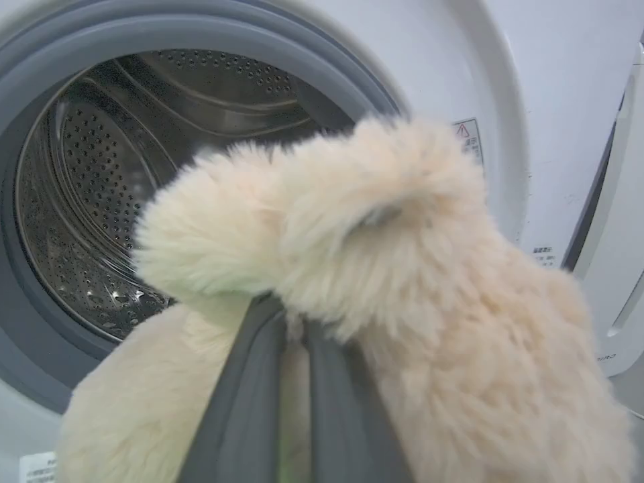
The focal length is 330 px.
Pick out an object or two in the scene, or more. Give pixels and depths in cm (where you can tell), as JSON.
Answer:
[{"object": "open steel drum", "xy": [89, 200], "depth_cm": 52.4}, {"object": "plush toy", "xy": [412, 323]}]

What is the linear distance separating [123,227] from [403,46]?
538 mm

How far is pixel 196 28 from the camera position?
0.545 feet

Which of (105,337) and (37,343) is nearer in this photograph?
(37,343)

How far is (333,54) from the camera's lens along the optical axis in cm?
19.1

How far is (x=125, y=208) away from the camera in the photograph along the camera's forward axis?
1.803ft

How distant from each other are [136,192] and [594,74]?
60.9 cm

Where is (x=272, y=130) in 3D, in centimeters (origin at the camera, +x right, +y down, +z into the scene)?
(-9.0, -19.4, 56.7)

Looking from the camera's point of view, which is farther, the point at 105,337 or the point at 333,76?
the point at 105,337

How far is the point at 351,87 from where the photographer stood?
0.20 m

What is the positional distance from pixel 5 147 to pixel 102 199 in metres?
0.40

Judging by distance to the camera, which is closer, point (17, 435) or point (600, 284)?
point (17, 435)

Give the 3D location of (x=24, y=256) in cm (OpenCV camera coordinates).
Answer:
(-25.7, 1.3, 26.2)

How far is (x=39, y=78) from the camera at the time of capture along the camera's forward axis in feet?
0.51

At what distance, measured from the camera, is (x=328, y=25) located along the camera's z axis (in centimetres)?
18.7

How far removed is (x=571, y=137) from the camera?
245 mm

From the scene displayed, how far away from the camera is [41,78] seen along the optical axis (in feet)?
0.51

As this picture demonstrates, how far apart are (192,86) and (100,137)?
17.2cm
